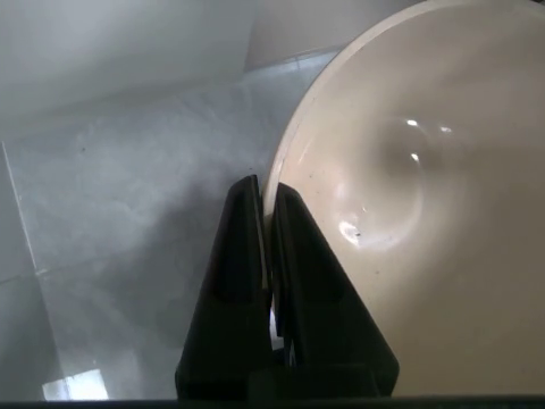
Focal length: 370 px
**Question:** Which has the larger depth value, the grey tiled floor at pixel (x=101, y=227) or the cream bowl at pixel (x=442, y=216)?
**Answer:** grey tiled floor

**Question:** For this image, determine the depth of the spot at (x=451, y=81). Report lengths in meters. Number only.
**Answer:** 0.150

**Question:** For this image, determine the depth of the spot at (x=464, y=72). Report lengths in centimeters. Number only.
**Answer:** 14.7

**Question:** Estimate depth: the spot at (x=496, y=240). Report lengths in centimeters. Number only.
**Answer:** 16.4

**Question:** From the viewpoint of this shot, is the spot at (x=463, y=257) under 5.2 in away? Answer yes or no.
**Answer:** No.

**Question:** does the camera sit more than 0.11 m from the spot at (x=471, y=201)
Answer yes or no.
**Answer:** Yes.

